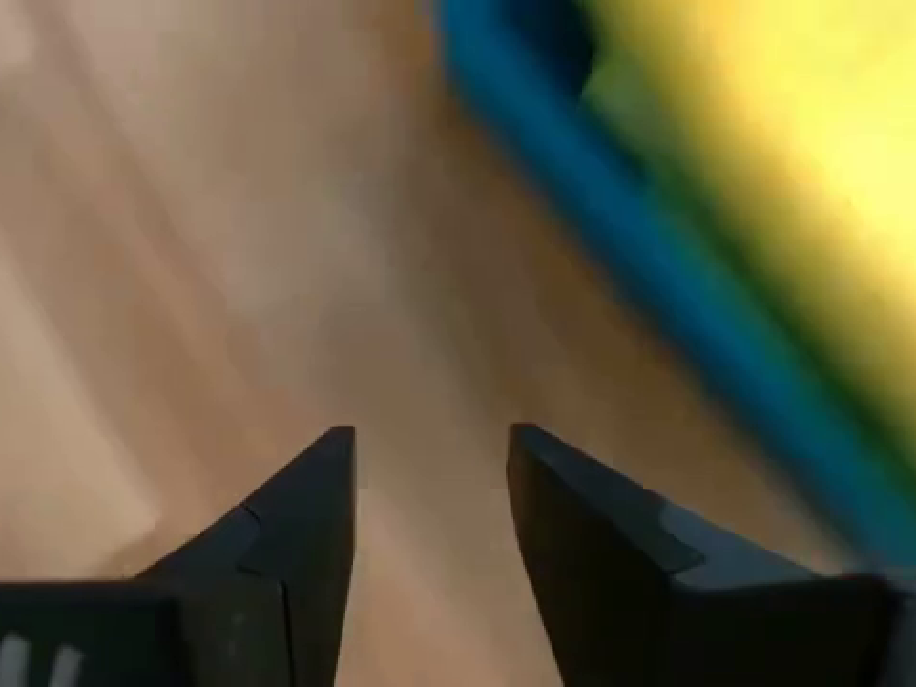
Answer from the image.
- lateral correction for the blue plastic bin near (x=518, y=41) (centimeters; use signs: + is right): 3.1
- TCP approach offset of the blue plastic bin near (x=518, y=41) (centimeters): 10.6
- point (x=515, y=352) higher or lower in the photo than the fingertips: higher
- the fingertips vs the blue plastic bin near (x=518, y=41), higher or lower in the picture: lower
